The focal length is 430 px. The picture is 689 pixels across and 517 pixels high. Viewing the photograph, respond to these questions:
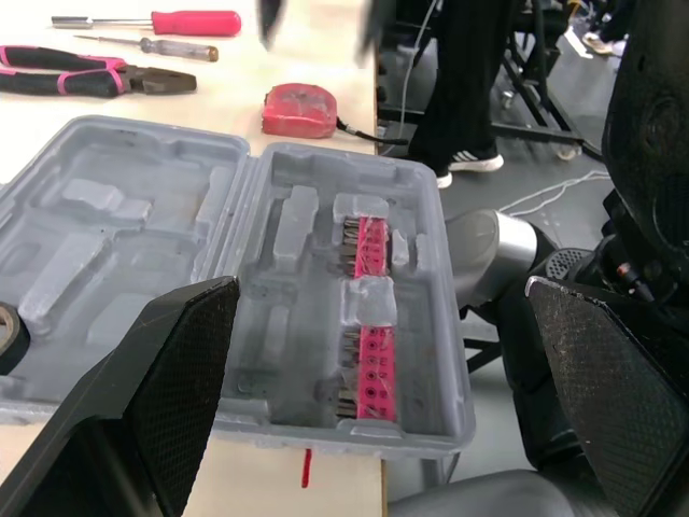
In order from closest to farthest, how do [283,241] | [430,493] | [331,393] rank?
[331,393] < [283,241] < [430,493]

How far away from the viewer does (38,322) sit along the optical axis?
190mm

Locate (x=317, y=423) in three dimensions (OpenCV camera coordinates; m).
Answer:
(-0.013, 0.072, 0.181)

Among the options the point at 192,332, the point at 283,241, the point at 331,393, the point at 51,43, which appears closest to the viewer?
the point at 192,332

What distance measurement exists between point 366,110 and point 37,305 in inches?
11.82

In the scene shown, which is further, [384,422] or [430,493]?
[430,493]

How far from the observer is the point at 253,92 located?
37.8 cm

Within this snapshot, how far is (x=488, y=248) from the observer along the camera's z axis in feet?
1.23

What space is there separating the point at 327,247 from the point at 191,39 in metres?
0.32

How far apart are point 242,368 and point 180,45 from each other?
34.2 cm

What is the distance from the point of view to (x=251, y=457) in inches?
6.83

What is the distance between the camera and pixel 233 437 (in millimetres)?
163

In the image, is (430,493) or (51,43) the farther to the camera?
(51,43)

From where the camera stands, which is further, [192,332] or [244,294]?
[244,294]

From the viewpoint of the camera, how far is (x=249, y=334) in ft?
0.67

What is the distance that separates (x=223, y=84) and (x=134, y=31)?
132 millimetres

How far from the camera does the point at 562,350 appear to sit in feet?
0.29

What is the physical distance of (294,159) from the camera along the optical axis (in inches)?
11.47

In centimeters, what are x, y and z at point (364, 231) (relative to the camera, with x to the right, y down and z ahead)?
(1.0, -1.5, 25.2)

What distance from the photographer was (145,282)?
0.22 metres

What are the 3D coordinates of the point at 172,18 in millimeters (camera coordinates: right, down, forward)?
(-176, -239, 422)

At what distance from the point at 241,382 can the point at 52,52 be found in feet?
1.11

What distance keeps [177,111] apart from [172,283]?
7.16 inches
